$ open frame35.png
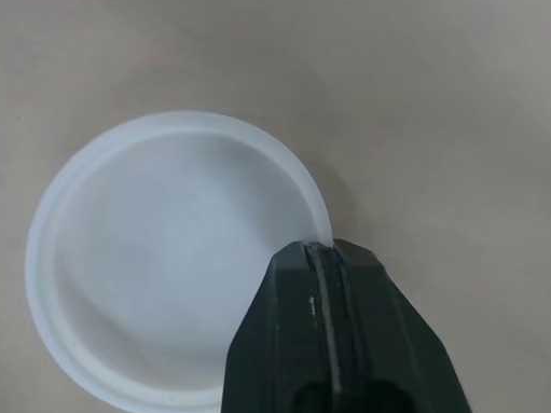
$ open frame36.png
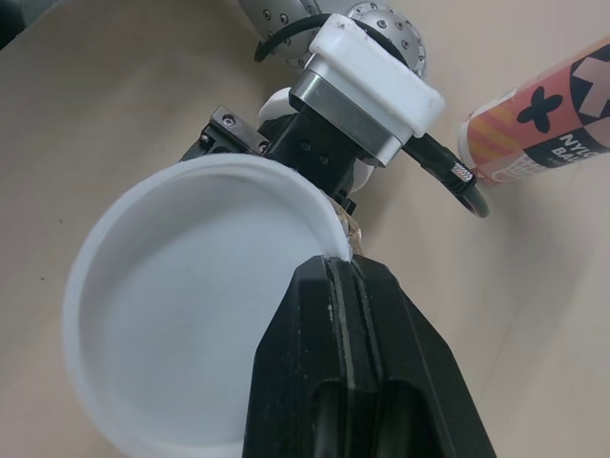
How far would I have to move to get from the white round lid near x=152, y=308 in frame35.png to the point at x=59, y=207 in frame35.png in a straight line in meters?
0.032m

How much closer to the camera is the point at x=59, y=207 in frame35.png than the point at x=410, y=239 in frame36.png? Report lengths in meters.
0.178m

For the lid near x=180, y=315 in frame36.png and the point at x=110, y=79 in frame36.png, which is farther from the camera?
the point at x=110, y=79 in frame36.png

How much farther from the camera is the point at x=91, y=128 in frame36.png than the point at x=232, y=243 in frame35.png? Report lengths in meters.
0.103m

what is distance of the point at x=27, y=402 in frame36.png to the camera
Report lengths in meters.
0.181m

